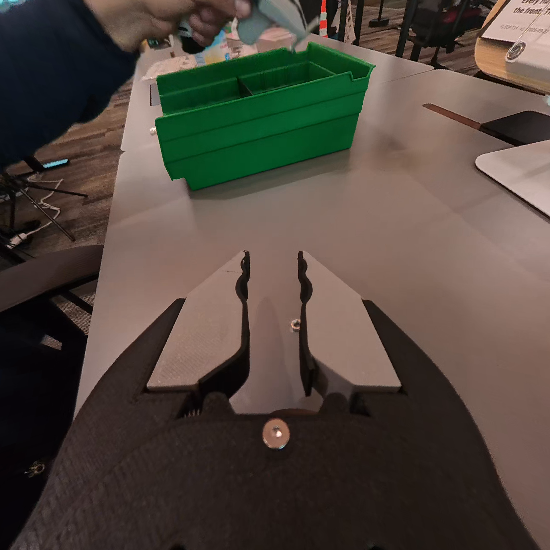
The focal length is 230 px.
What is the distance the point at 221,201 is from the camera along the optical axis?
32.9 cm

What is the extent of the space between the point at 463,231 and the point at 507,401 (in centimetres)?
16.7

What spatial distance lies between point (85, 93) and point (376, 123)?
44.1 centimetres

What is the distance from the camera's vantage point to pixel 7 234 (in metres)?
1.499

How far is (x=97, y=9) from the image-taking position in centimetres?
23.6

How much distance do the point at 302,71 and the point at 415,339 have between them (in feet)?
1.650

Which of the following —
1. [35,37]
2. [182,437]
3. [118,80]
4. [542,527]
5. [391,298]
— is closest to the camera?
[182,437]

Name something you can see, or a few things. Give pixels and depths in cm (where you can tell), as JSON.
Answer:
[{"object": "green bin", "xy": [261, 134], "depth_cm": 30.9}, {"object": "small silver nut", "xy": [295, 323]}, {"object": "grey table", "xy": [372, 223], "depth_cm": 26.9}]

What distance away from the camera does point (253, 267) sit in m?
0.250

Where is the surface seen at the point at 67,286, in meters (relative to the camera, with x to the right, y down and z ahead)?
(-0.321, 0.018, 0.356)

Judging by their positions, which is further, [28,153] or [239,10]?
[28,153]

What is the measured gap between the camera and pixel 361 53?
2.325 feet

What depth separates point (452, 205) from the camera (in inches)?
10.72

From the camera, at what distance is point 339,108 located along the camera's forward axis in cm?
31.5

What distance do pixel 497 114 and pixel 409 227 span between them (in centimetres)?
34.0

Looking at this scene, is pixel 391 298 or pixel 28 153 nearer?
pixel 391 298

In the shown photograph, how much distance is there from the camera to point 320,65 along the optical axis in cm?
40.3

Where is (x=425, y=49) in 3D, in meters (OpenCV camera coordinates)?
(1.876, -2.809, 2.881)
